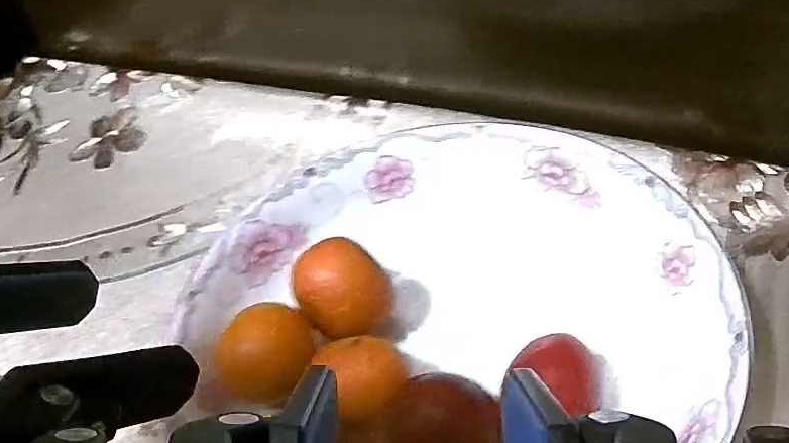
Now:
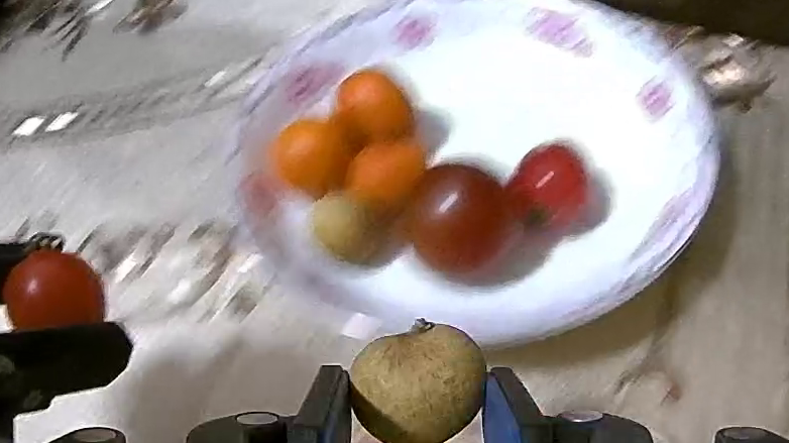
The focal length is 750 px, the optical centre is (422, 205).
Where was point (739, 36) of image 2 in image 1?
[770, 165]
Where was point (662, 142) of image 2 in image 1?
[686, 320]
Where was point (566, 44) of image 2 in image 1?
[570, 192]
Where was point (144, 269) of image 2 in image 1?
out of view
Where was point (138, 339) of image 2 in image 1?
out of view
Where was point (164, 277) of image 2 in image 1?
out of view
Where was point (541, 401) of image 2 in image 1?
out of view
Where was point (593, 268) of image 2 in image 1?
out of view
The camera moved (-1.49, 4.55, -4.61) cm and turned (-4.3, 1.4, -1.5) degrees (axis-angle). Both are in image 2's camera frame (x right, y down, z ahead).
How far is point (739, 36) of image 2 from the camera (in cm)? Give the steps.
In image 1: (770, 165)
Lens distortion: too large to triangulate
Depth by eye ≈ 33.1 cm
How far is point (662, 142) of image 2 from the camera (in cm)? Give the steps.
In image 1: (686, 320)
Lens distortion: too large to triangulate
Depth by eye ≈ 27.0 cm
